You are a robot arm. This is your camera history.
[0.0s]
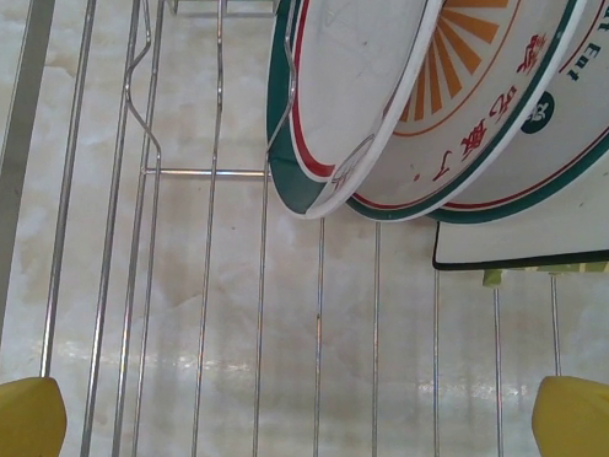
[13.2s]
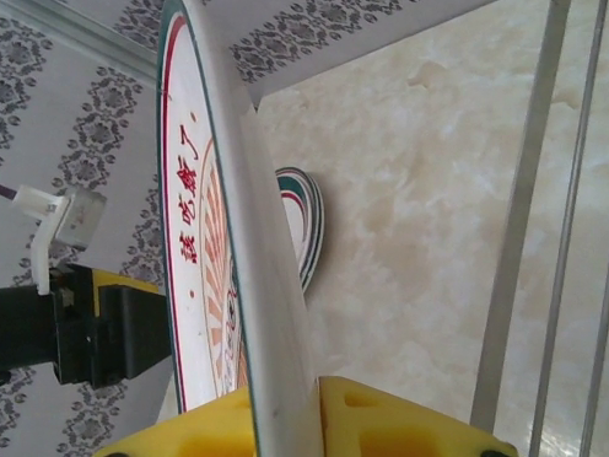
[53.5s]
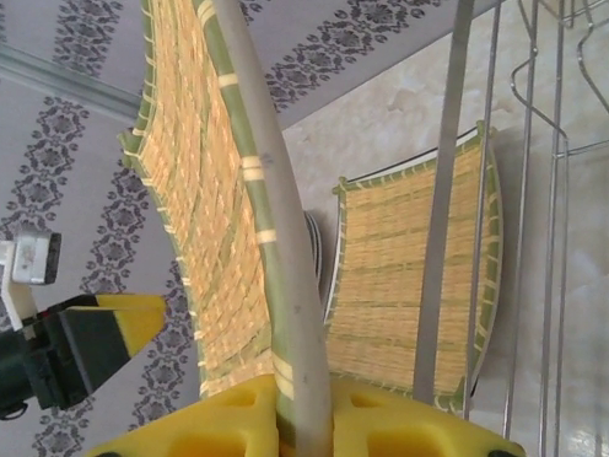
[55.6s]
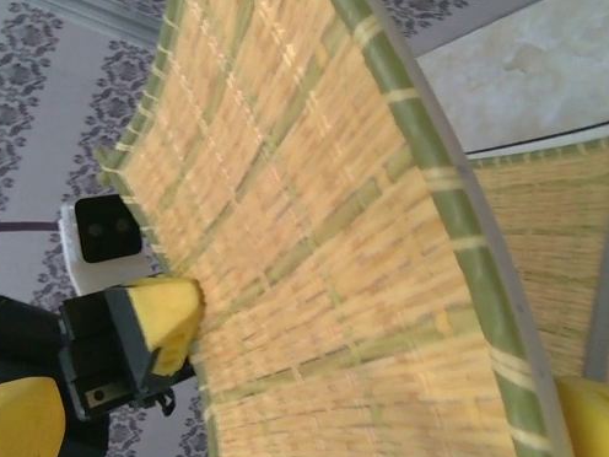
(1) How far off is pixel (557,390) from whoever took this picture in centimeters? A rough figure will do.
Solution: 9
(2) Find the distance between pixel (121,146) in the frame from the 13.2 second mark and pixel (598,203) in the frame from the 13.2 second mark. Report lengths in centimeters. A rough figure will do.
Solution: 63
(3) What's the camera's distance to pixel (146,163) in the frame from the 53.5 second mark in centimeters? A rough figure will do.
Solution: 26
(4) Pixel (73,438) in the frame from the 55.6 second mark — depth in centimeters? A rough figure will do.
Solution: 33
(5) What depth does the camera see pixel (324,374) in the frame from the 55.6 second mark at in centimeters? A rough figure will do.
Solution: 15
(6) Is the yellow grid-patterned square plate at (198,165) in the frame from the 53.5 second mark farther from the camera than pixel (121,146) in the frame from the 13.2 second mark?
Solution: No.
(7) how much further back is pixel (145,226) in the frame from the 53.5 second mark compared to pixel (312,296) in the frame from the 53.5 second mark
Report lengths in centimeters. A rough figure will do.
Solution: 74
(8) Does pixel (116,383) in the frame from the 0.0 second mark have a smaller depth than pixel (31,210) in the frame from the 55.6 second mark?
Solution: Yes.
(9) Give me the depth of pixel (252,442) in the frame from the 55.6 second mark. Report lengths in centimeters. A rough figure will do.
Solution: 21
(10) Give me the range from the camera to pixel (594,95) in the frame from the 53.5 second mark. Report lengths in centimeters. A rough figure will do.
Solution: 34
